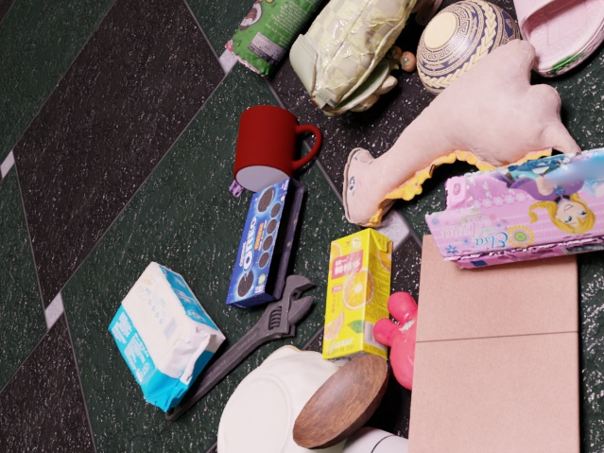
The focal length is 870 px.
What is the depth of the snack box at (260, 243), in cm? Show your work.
Endpoints: (281, 180), (251, 307)
Actual span: about 15.4 cm
Span in pixels = sqrt((281 - 251)^2 + (307 - 180)^2) = 130 px
Depth = focal length * actual span / span in pixels = 870 * 15.4 / 130 = 103.1 cm
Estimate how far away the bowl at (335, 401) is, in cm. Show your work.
Endpoints: (386, 360), (300, 446)
Actual span: about 11.4 cm
Span in pixels = sqrt((386 - 300)^2 + (446 - 360)^2) = 122 px
Depth = focal length * actual span / span in pixels = 870 * 11.4 / 122 = 81.3 cm
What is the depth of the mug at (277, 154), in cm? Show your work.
Endpoints: (236, 146), (321, 146)
Actual span: about 10.4 cm
Span in pixels = 321 - 236 = 85 px
Depth = focal length * actual span / span in pixels = 870 * 10.4 / 85 = 106.4 cm
